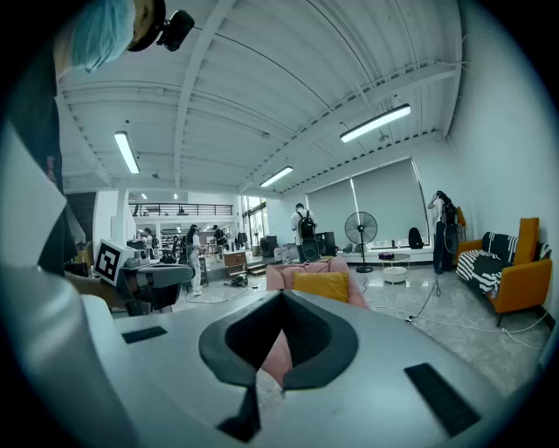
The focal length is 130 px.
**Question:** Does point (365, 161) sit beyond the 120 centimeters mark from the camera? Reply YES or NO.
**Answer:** YES.

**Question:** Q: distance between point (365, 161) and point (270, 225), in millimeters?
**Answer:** 4622 millimeters.

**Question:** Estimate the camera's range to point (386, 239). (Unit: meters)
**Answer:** 2.956 meters.

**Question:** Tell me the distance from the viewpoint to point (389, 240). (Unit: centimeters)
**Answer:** 290.1 centimeters.

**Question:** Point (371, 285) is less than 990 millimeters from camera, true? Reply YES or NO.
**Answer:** NO.

